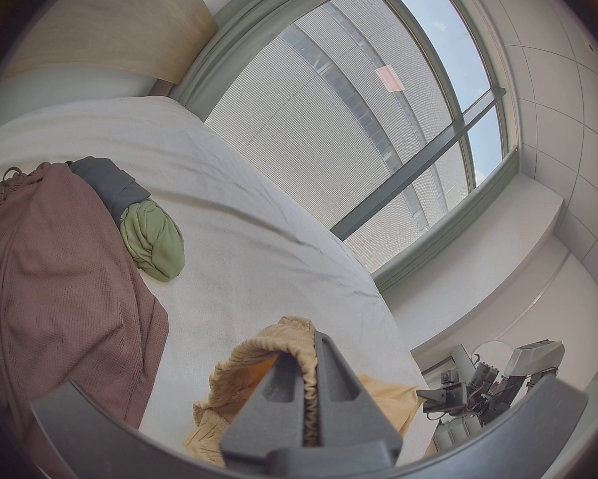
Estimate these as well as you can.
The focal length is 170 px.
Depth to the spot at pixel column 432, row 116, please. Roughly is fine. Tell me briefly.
The depth of the spot at pixel column 432, row 116 is 42 in.
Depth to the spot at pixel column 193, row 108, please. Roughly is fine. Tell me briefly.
The depth of the spot at pixel column 193, row 108 is 29 in.
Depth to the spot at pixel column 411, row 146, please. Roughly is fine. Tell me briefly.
The depth of the spot at pixel column 411, row 146 is 48 in.
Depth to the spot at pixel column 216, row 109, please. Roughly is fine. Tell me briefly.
The depth of the spot at pixel column 216, row 109 is 34 in.
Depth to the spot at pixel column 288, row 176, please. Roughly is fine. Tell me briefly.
The depth of the spot at pixel column 288, row 176 is 49 in.
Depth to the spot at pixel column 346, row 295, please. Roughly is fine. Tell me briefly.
The depth of the spot at pixel column 346, row 295 is 28 in.
